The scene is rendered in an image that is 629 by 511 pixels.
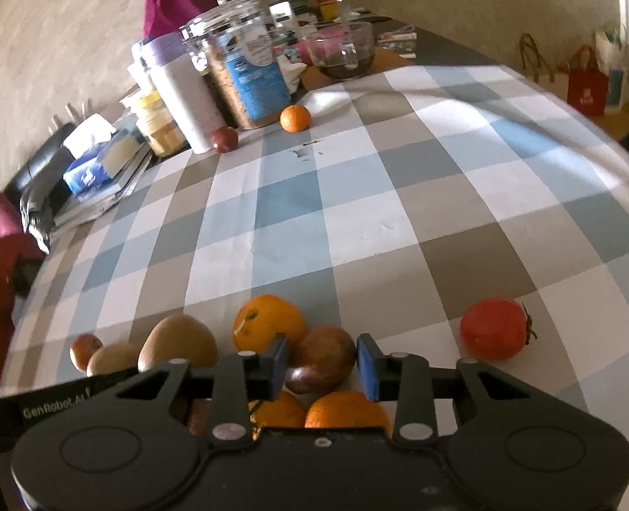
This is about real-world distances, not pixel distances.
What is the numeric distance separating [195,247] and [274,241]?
86 mm

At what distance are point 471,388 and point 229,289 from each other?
0.665 feet

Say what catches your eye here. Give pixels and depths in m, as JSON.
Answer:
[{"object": "reddish fruit", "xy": [324, 353], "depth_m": 0.134}]

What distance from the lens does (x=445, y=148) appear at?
272mm

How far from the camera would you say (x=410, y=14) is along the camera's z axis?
1120 mm

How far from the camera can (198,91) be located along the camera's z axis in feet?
1.23

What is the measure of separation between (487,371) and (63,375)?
0.36 meters

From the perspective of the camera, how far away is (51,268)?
1.320ft

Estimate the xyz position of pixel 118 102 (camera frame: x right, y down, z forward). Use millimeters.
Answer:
(-841, -658, 1059)

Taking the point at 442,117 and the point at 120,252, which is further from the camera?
the point at 120,252

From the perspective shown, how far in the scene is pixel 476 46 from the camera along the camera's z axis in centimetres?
120.8

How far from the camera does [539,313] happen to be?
0.496ft

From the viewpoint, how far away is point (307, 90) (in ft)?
1.42

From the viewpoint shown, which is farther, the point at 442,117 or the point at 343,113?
the point at 343,113

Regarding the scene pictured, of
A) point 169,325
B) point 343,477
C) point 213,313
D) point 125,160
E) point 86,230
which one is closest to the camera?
point 343,477

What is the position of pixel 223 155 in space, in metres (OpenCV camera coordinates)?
(-0.123, -0.135, 0.401)

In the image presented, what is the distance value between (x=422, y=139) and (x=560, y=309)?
0.694 ft

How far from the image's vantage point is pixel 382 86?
378mm
